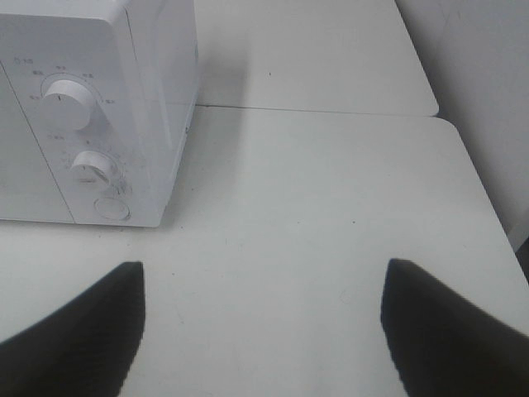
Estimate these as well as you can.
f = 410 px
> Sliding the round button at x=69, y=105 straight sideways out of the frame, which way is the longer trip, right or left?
right
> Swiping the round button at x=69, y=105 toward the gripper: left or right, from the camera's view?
right
